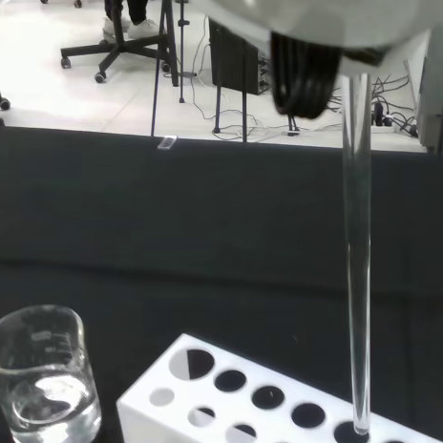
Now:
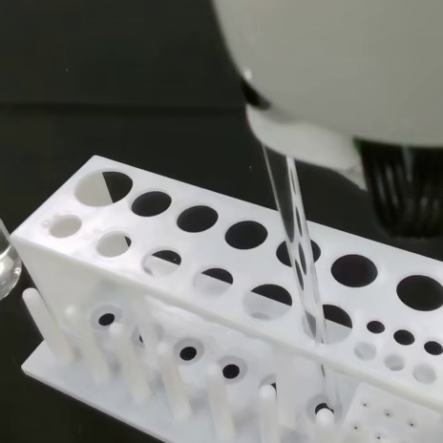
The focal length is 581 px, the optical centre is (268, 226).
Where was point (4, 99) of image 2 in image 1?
[87, 262]
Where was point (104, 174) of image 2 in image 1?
[189, 352]
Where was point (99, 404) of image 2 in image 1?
out of view
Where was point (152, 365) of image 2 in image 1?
out of view
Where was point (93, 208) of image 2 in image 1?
[183, 381]
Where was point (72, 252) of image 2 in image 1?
[165, 419]
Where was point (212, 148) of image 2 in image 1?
[263, 320]
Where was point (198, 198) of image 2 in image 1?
[268, 379]
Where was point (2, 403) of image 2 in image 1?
out of view
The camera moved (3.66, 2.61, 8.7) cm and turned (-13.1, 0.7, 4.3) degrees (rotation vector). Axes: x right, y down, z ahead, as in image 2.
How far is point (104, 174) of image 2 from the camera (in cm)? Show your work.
Same point in image 1: (189, 352)
Lens distortion: small
With the camera's turn undone = (189, 352) rotated by (13.1, -0.7, -4.3) degrees = (188, 223)
Disparity in x = 188 - 104 = 84 px
Pixels from centre = 188 - 268 = -80 px
Depth = (focal length * move right - pixels from centre * move ahead) / disparity = (581 * 3.66 - (-80) * 8.7) / 84 = (2126.46 - (-696)) / 84 = 2822.46 / 84 = 33.6 cm
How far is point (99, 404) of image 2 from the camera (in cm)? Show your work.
Same point in image 1: out of view, so can't triangulate
Depth by eye: about 32.3 cm
